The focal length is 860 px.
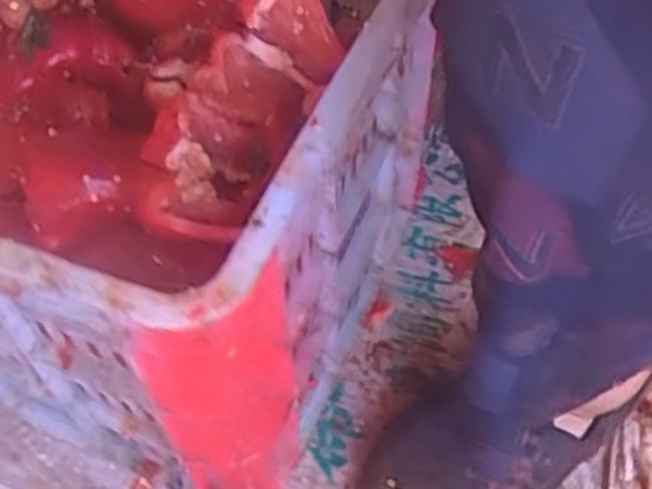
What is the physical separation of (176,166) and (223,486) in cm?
23.0

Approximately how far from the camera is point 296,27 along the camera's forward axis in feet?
1.699

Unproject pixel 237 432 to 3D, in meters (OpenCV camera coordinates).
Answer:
(-0.051, 0.105, 0.489)

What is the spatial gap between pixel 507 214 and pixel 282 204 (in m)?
0.123

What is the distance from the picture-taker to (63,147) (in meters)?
0.524

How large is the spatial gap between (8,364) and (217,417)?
169mm

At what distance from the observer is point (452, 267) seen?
0.712 m

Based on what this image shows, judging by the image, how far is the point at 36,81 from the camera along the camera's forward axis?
1.880ft

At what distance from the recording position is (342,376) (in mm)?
651

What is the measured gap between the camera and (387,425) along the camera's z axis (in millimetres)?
617

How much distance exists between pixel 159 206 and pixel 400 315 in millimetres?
274

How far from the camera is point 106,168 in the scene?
1.703 ft

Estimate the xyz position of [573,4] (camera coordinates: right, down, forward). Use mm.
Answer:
(68, -67, 239)

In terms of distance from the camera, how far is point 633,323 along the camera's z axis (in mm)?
360

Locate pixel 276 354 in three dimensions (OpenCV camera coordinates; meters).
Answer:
(-0.028, 0.059, 0.470)

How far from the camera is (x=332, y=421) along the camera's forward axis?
0.635 meters
